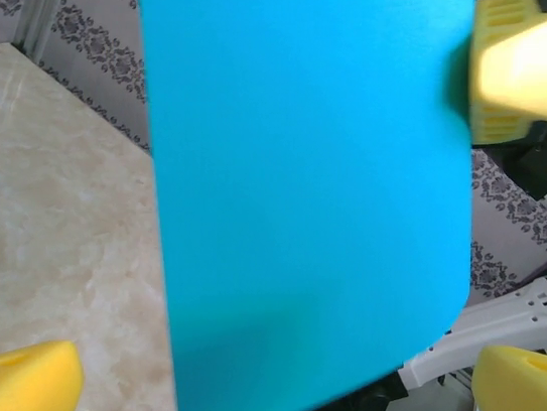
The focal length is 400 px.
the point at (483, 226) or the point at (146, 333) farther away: the point at (483, 226)
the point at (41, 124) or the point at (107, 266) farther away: the point at (41, 124)
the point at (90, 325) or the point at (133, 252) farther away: the point at (133, 252)
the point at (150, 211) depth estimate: 24.1 inches
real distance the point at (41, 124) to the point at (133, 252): 10.2 inches
